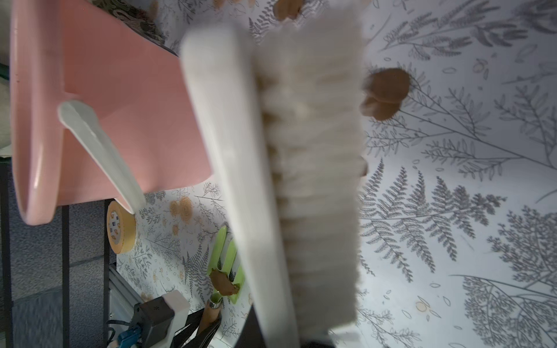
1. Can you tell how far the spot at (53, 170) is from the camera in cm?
13.6cm
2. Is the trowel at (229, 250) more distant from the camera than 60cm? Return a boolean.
false
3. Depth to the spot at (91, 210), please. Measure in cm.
55.6cm
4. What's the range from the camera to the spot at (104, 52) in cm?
15.3cm
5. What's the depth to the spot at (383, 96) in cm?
17.5cm
